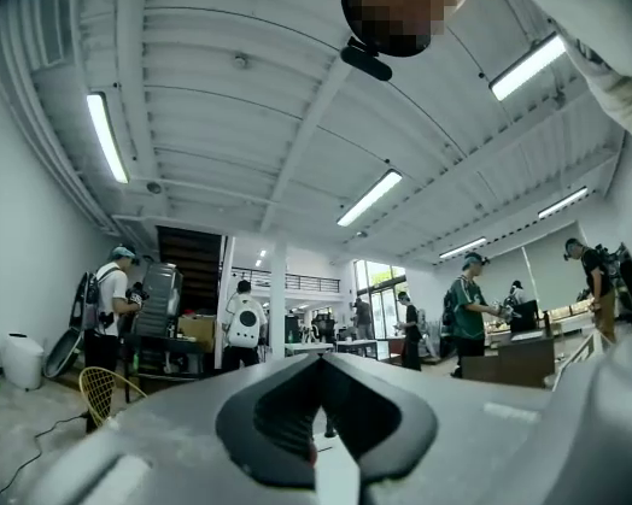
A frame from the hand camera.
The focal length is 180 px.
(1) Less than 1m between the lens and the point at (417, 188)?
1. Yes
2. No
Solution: 2. No
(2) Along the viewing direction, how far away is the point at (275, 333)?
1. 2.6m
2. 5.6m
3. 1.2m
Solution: 1. 2.6m
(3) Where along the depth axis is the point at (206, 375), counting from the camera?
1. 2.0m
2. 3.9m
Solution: 1. 2.0m
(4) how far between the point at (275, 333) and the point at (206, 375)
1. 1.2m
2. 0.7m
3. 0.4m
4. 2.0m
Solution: 1. 1.2m
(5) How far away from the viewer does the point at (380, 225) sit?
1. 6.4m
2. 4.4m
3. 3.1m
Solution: 3. 3.1m
